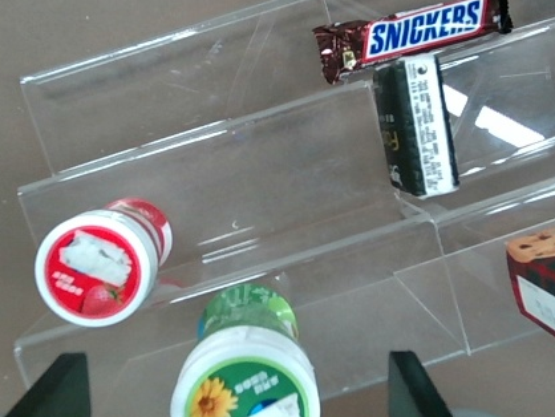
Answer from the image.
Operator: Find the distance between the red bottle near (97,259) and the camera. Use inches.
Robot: Approximately 9.4 inches.
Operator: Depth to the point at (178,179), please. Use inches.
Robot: Approximately 16.1 inches.
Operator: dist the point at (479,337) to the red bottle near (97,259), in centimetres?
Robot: Approximately 20.3 centimetres.
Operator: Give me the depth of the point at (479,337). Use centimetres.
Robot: Approximately 28.1 centimetres.
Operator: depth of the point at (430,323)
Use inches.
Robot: Approximately 11.0 inches.
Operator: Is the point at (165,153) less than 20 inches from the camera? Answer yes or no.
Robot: Yes.
